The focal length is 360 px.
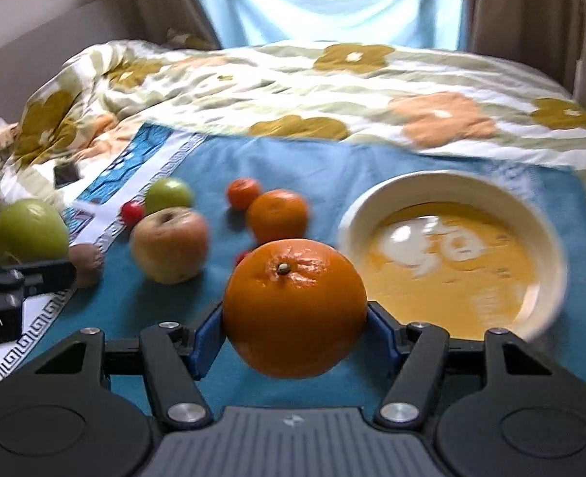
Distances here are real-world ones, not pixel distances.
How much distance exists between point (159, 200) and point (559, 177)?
1.526ft

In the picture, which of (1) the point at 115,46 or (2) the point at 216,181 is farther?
(1) the point at 115,46

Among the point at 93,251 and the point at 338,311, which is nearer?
the point at 338,311

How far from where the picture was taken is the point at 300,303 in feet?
0.37

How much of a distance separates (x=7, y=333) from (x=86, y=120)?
1.12 m

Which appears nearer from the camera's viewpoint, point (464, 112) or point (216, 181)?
point (216, 181)

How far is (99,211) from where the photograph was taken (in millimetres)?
426

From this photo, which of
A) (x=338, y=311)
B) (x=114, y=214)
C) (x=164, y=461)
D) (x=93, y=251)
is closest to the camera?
(x=164, y=461)

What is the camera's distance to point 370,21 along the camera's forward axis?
1382 mm

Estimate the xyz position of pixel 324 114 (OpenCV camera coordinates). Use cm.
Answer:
(8.0, -30.8, 86.4)

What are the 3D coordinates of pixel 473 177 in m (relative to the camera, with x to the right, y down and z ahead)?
(0.182, -0.060, 0.329)

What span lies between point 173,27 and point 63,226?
1.88 metres

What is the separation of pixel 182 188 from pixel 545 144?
31.84 inches

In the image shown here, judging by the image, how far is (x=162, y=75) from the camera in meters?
1.19

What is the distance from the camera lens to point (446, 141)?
76.4 cm

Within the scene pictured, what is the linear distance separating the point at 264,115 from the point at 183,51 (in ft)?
2.50

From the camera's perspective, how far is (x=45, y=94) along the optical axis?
91.2 cm

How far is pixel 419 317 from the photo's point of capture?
0.882 ft

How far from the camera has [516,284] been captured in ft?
0.89

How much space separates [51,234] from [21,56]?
1439mm

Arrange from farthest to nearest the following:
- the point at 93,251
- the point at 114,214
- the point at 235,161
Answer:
the point at 235,161 → the point at 114,214 → the point at 93,251

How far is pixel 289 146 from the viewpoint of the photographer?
1.525ft

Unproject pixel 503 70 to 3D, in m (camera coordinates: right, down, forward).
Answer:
(0.720, -0.563, 0.982)
